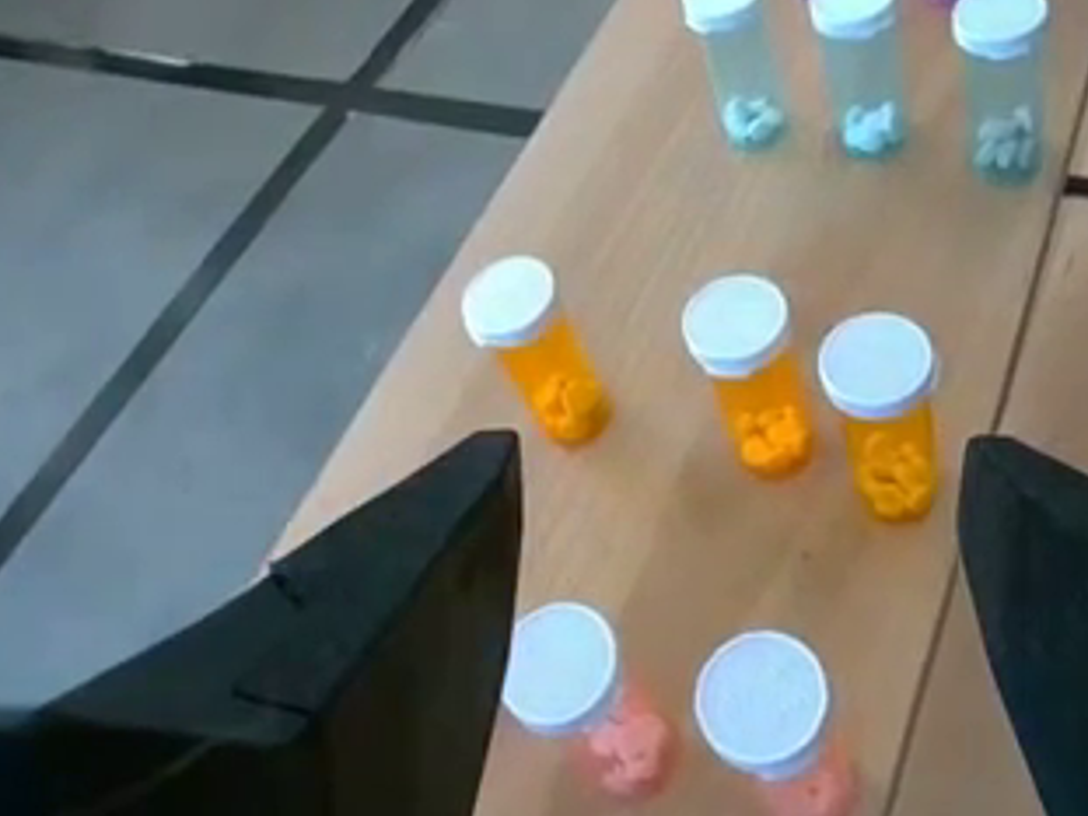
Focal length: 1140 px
Q1. Starting at the pink medicine bottle @ (568, 698) in the picture, which horizontal direction leads away from the white cap @ (764, 688), right or left?
A1. left

Q2. Which way, rightward or leftward in the camera's view, must the white cap @ (764, 688) be slid to knock into the pink medicine bottle @ (568, 698)?
A2. leftward

